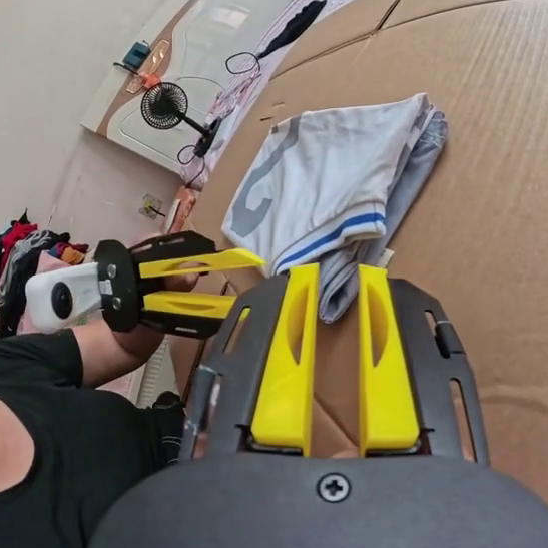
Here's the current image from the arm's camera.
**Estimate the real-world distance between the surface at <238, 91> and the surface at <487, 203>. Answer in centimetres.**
137.1 centimetres

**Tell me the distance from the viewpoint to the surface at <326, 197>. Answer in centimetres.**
27.5 centimetres

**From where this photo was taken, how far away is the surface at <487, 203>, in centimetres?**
16.5 centimetres

